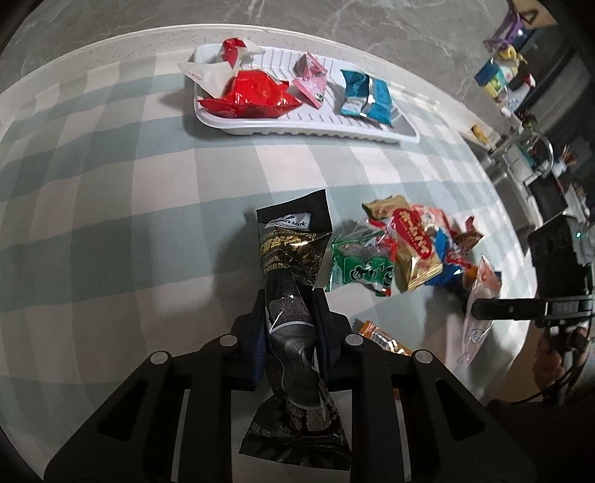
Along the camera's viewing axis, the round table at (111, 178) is 15.6 cm out.
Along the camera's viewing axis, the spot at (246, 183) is 19.8 cm out.
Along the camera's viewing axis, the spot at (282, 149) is 23.0 cm out.
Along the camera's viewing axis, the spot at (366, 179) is 25.4 cm out.
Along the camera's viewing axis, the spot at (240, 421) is 11.9 cm out.
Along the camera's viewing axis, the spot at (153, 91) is 21.4 cm out.
